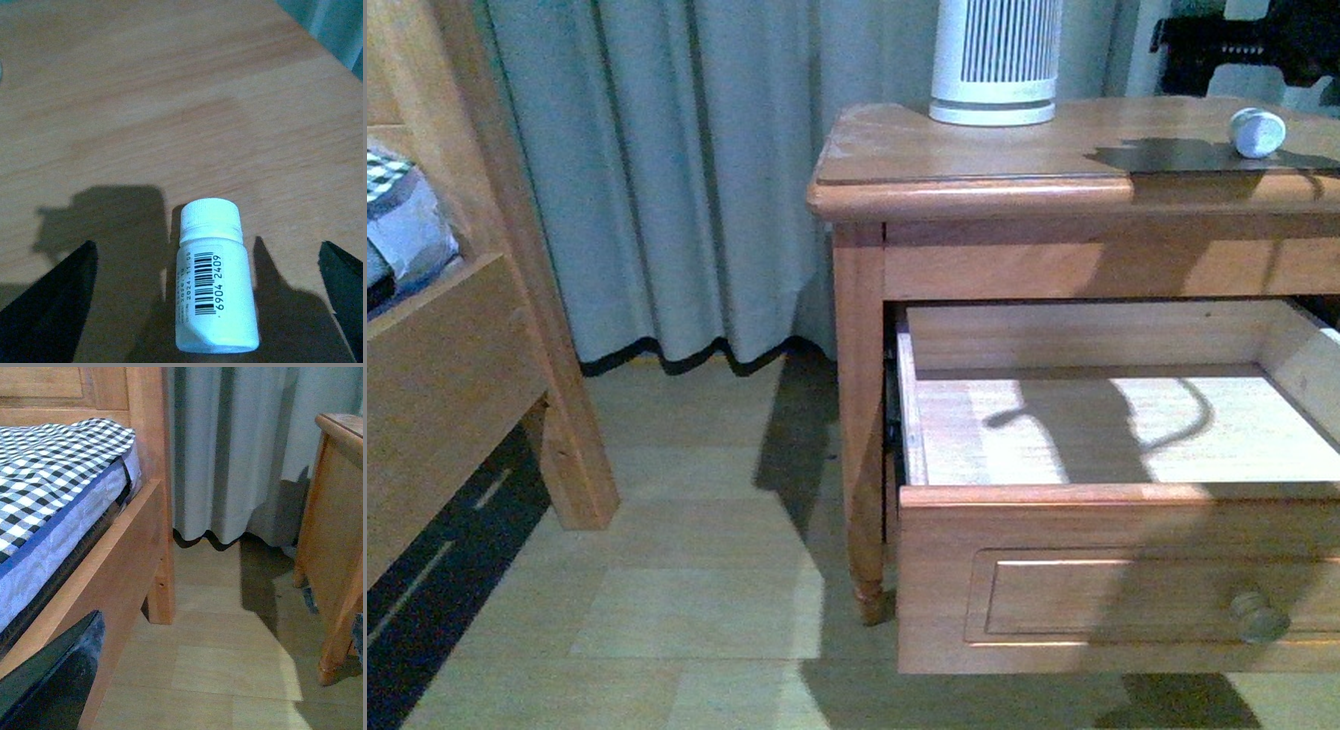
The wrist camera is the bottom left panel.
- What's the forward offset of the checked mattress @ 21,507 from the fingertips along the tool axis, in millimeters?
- 171 mm from the fingertips.
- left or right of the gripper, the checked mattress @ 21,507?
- Pretty sure it's left.
